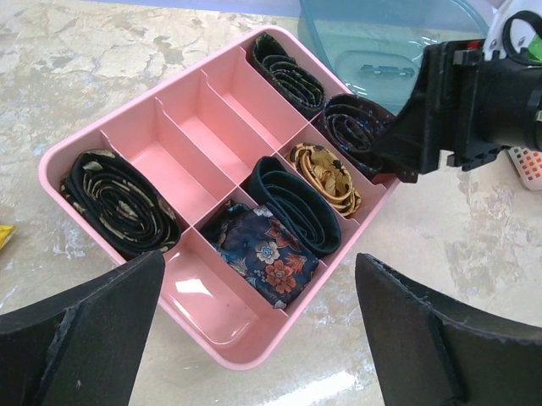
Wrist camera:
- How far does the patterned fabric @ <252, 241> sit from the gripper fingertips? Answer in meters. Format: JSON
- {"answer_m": 0.145}
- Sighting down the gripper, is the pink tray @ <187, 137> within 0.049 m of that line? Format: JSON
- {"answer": false}
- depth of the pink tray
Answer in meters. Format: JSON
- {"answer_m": 0.331}
